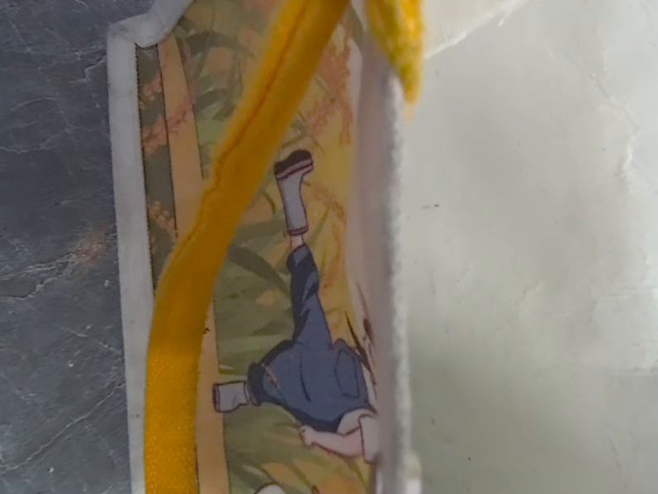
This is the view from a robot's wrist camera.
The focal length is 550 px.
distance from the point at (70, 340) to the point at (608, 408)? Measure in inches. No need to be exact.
distance from the point at (70, 340) to the point at (608, 408) is roughly 9 in
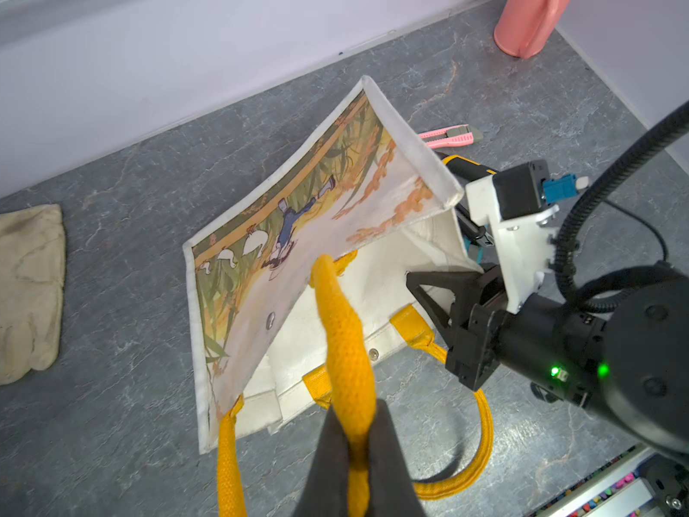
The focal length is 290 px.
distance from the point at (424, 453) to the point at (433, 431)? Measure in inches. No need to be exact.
distance from the point at (424, 453) to the point at (433, 431) is roughly 1 in
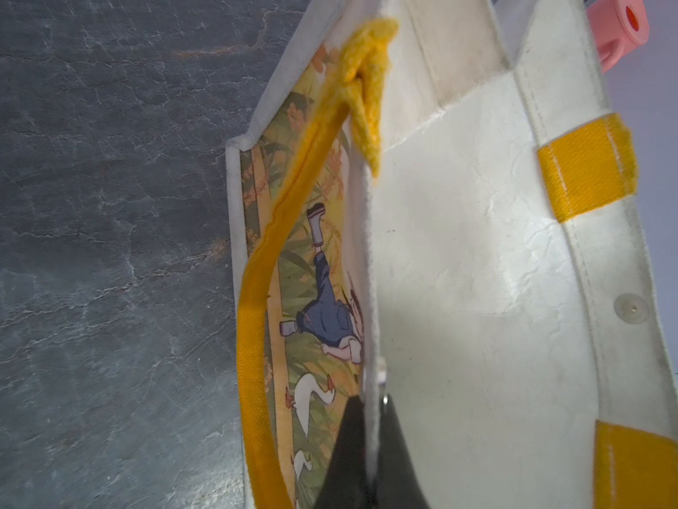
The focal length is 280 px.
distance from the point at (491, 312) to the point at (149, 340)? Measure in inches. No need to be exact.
distance from the point at (491, 312) to the point at (149, 340) is roughly 10 in
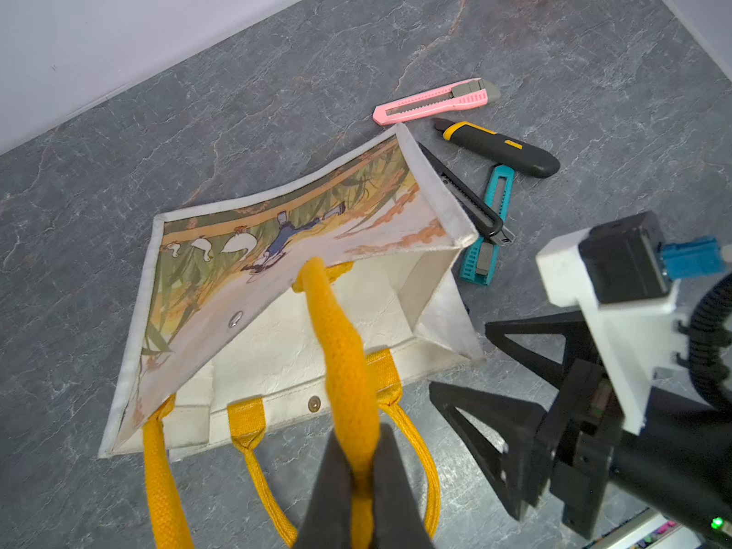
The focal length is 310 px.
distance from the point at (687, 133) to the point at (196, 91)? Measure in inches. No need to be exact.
distance from the point at (687, 133) to the point at (196, 91) is roughly 25 in
